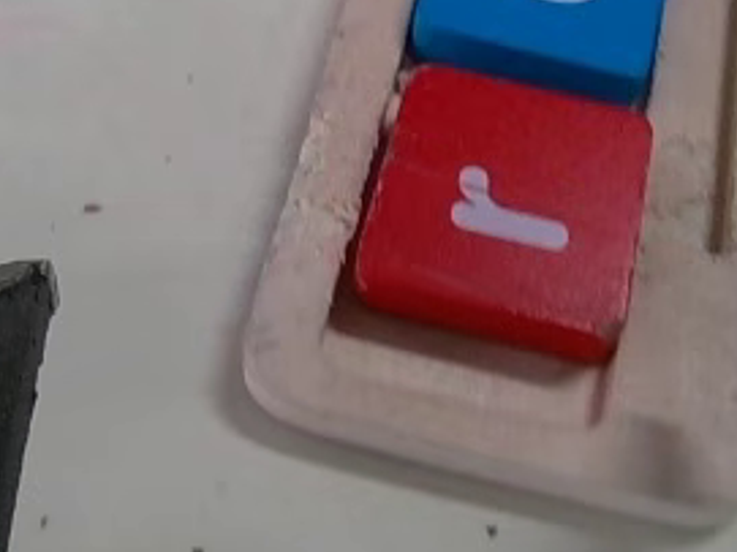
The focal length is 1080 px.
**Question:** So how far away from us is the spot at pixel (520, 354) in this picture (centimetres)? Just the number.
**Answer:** 12.6

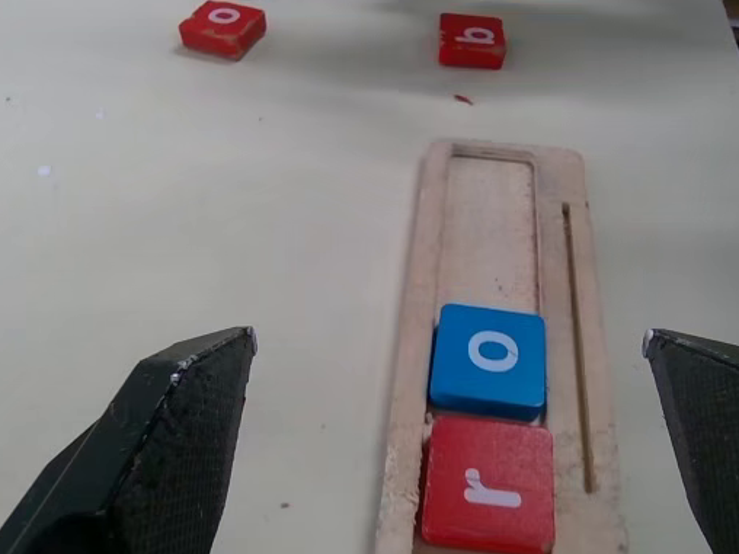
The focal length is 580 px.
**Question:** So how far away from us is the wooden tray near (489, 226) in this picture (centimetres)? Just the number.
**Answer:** 20.2

